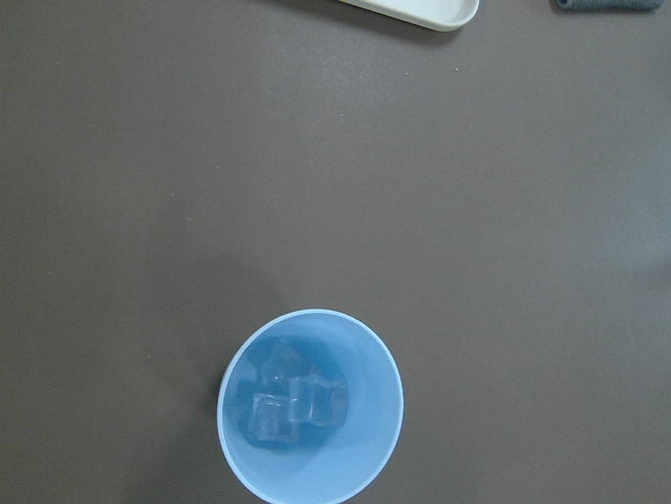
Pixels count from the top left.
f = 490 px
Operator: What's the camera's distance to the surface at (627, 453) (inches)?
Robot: Roughly 13.5 in.
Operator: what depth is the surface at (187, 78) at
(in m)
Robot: Looks like 0.284 m.
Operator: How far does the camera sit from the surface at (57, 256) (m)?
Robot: Approximately 0.246 m.
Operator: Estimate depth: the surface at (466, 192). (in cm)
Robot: Approximately 33.5 cm.
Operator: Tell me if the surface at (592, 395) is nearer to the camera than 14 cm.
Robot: no
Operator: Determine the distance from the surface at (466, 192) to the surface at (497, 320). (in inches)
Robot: Estimated: 3.5 in.
